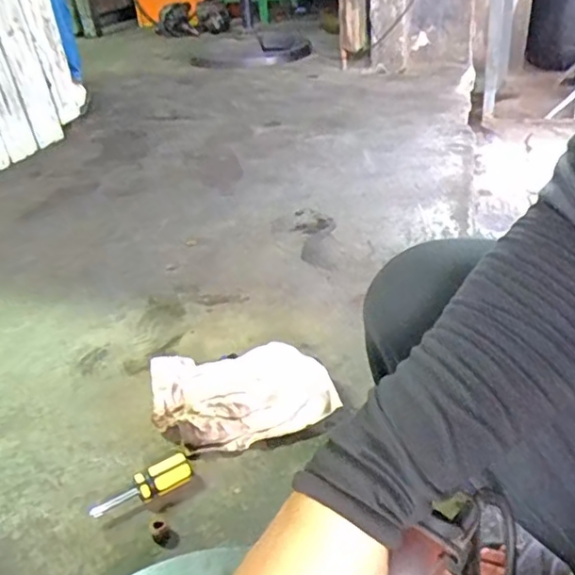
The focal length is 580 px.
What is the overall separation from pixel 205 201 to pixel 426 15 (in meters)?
1.011

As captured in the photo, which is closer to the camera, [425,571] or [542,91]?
[425,571]

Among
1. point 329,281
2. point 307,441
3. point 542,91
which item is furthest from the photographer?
point 542,91

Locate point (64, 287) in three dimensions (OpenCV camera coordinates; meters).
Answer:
(-0.296, 0.000, 0.783)

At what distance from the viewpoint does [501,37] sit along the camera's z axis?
6.834 feet

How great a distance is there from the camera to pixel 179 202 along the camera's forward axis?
0.988 meters

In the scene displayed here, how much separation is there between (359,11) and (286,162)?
0.729m

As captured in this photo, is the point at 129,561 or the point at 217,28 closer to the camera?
the point at 129,561

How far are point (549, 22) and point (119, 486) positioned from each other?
8.208ft

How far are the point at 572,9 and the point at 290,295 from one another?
7.179ft

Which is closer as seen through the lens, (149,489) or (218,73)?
(149,489)

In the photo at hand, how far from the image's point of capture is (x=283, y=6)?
8.588 feet

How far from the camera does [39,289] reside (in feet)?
2.578

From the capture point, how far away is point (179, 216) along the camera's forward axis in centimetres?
94.8

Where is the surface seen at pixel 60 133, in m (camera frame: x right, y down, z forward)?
(-0.523, -0.355, 1.374)

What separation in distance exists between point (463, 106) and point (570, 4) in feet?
4.335

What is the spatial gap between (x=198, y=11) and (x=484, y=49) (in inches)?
47.46

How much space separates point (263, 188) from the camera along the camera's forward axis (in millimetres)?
1022

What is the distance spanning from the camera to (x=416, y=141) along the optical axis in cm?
115.3

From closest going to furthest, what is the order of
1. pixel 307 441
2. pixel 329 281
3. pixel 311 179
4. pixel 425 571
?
1. pixel 425 571
2. pixel 307 441
3. pixel 329 281
4. pixel 311 179

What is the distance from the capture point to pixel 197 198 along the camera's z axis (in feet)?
3.227

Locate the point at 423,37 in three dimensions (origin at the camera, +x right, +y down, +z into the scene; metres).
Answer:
(0.378, -0.692, 1.631)

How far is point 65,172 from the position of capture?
115.5cm
